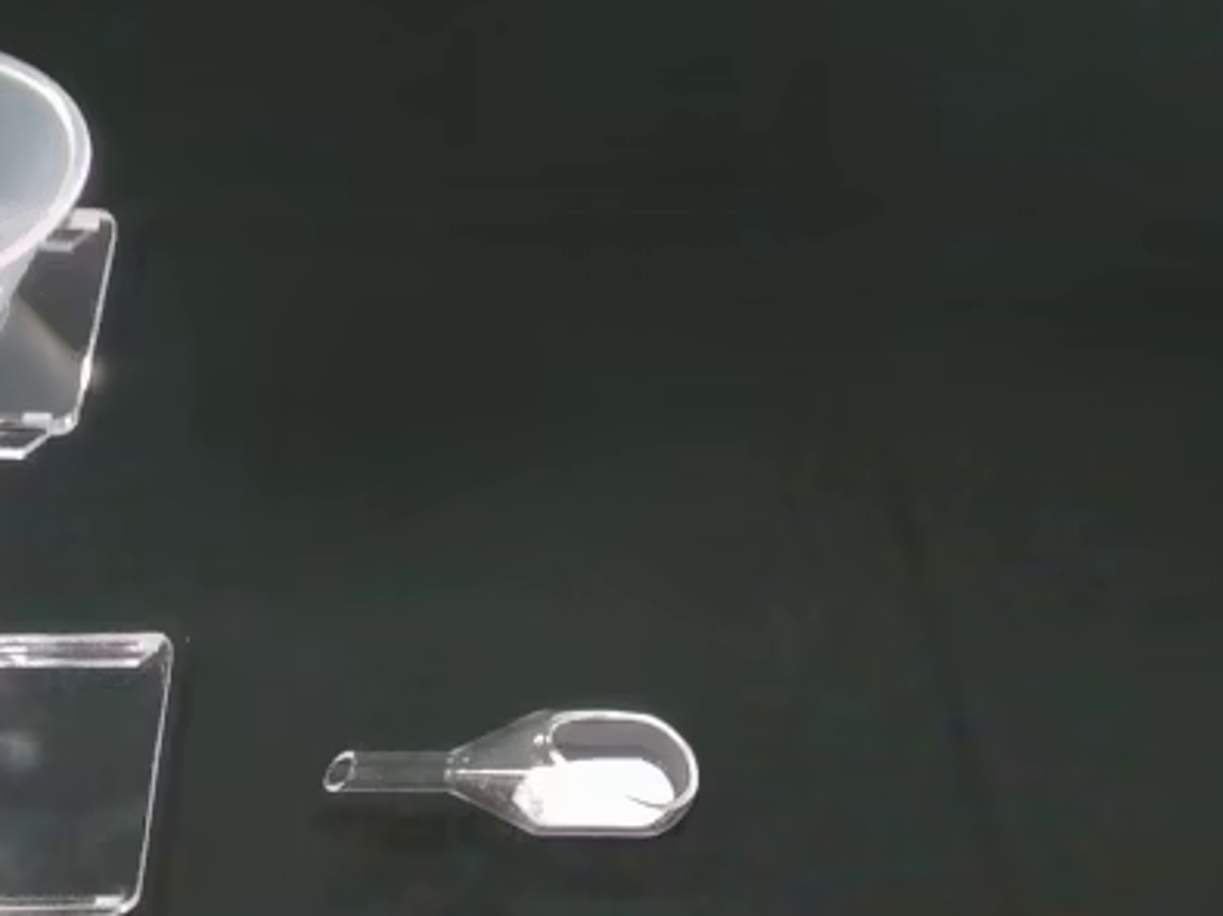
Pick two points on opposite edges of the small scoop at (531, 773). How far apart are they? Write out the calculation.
Physical span ~ 10.7 cm
Edge pixels: (327, 773), (696, 773)
Span in pixels = 696 - 327 = 369 px
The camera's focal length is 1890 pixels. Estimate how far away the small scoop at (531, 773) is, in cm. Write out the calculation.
Distance from the camera = focal length * physical span / span in pixels = 1890 * 10.7 / 369 = 54.8 cm
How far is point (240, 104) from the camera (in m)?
0.798
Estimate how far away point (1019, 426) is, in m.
0.681
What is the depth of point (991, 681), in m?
0.594
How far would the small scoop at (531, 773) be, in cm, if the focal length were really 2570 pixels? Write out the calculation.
Distance from the camera = focal length * physical span / span in pixels = 2570 * 10.7 / 369 = 74.5 cm
